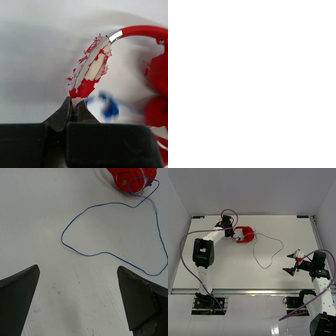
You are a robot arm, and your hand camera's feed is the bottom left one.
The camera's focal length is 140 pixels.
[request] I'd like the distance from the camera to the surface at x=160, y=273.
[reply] 34.4 centimetres.
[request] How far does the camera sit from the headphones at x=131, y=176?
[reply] 38.6 centimetres.
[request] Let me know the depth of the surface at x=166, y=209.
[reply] 45.3 centimetres.
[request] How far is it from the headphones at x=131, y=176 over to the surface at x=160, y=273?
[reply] 27.7 centimetres.
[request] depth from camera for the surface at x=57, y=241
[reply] 32.7 centimetres.
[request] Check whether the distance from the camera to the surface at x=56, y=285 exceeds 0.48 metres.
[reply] No.
